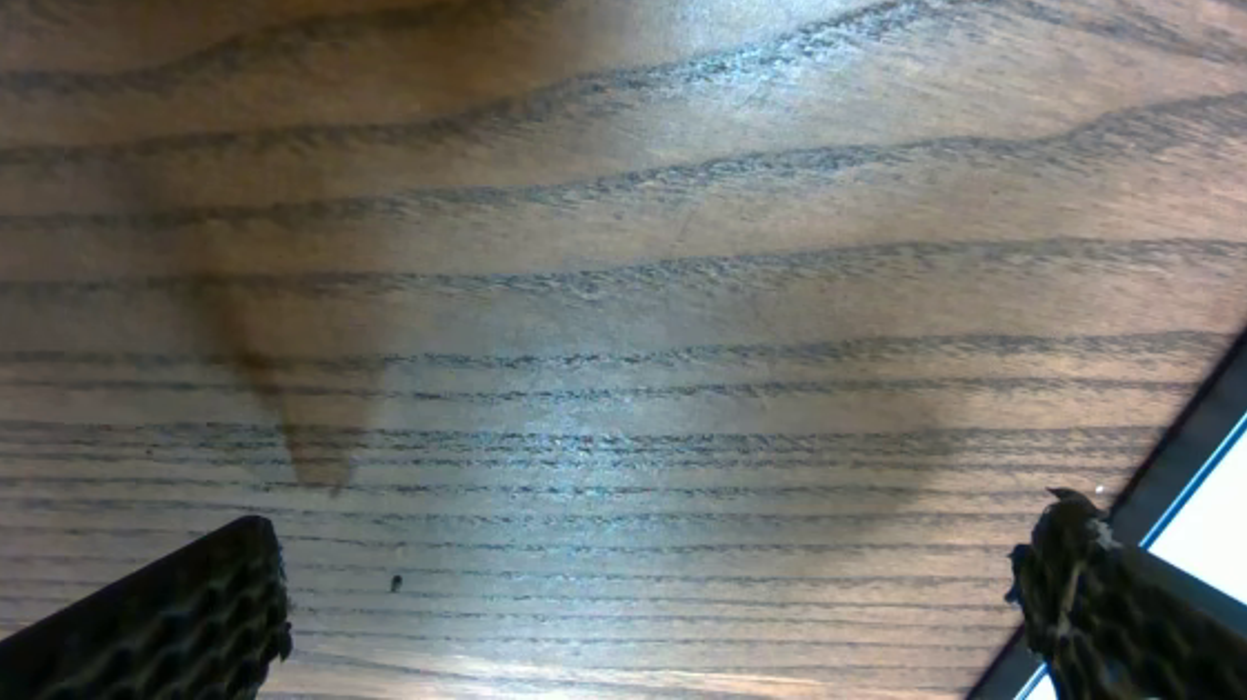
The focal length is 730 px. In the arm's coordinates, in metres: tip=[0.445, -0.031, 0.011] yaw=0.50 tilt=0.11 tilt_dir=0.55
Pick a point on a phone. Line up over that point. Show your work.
Phone: at (1228, 501)
Where the gripper would land: (616, 470)
Gap right in the image ~ 0.107 m
Gap up in the image ~ -0.011 m
Image right, in the arm's axes = (cos(yaw), sin(yaw)) = (cos(0.50), sin(0.50)) = (0.878, 0.479)
Image up, in the arm's axes = (-sin(yaw), cos(yaw)) = (-0.479, 0.878)
Move = gap right * image right + gap up * image up = 0.107 * (0.878, 0.479) + (-0.011) * (-0.479, 0.878) = (0.099, 0.042) m
Goal = tip + move = (0.445, -0.031) + (0.099, 0.042) = (0.544, 0.011) m
Distance to move = sqrt(0.099**2 + 0.042**2) = 0.108 m
Lined up to begin with (within 0.02 m)? 0.108 >= 0.02, so no
